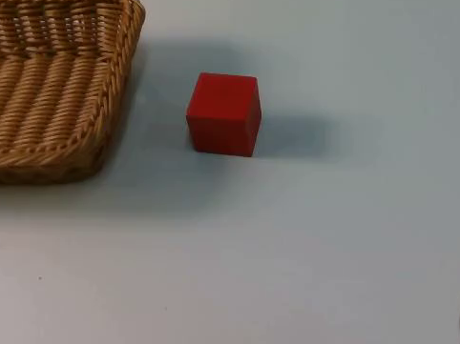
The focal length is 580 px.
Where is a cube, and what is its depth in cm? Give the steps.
Position in the image: (223, 114)
Edges: (220, 154), (227, 75)
Size in pixels = √((227 − 220)² + (154 − 75)²) = 79 px
Real size ≈ 6.6 cm
Distance from the camera = focal length × real size / size in pixels = 580 × 6.6 / 79 = 48.5 cm
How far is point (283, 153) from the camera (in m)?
0.484
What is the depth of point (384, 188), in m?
0.454
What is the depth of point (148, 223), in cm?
44.7
